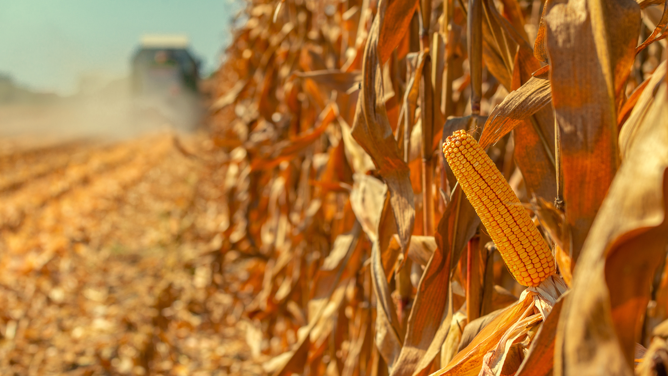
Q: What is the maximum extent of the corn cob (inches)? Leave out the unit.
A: 6.4
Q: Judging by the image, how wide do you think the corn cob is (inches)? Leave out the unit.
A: 1.6
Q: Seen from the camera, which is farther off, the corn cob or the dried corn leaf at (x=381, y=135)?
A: dried corn leaf
